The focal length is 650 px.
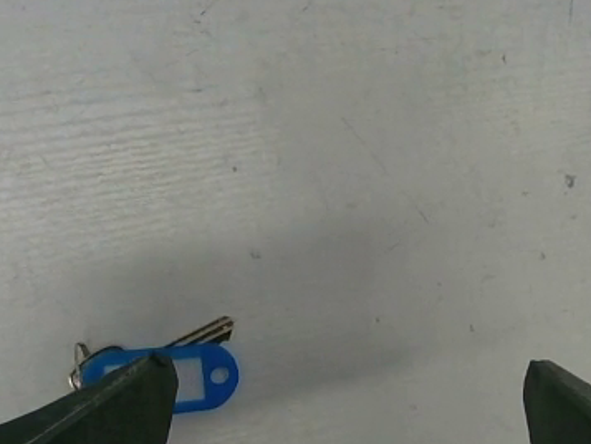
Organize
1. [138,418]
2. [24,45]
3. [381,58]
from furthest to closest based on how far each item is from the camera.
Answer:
[381,58], [24,45], [138,418]

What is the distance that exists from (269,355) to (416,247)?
0.210 feet

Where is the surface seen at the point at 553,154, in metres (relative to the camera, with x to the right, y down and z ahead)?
(0.097, -0.025, 0.241)

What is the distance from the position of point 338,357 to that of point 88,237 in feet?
0.295

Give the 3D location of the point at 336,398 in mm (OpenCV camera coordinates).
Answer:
(14, 62, 223)

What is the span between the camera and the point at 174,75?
21.5 cm

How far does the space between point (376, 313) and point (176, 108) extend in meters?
0.095

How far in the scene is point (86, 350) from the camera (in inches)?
8.15

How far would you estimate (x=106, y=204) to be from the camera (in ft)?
0.690

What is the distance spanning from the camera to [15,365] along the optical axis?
0.670ft

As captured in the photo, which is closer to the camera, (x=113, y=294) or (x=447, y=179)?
(x=113, y=294)

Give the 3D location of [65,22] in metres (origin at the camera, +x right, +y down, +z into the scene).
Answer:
(-0.068, -0.059, 0.209)

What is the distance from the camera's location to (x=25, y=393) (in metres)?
0.205

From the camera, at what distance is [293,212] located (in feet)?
0.726

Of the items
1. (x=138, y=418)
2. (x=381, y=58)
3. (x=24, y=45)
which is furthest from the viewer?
(x=381, y=58)

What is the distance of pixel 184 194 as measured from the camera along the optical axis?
8.45 inches

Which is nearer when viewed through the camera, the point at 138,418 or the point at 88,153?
the point at 138,418

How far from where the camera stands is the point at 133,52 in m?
0.213

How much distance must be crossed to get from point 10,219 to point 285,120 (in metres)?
0.090

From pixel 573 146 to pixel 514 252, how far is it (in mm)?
47

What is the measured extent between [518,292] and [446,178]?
5.2 centimetres

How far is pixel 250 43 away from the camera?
220 millimetres
